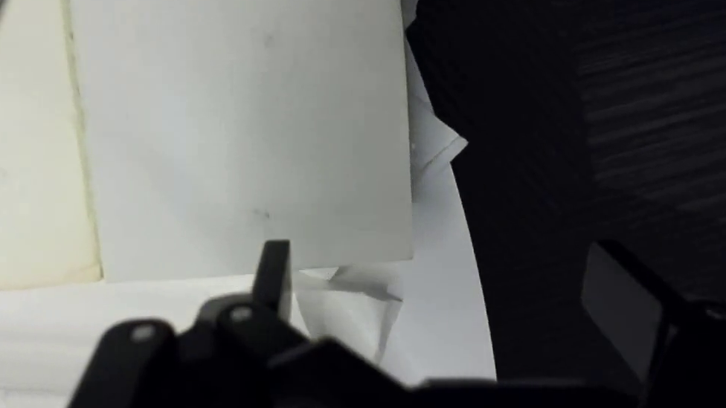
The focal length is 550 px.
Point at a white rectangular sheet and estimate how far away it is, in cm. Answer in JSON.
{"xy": [237, 23], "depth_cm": 30.6}
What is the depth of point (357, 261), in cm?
31.9
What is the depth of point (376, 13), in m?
0.313
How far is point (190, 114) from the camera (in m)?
0.310
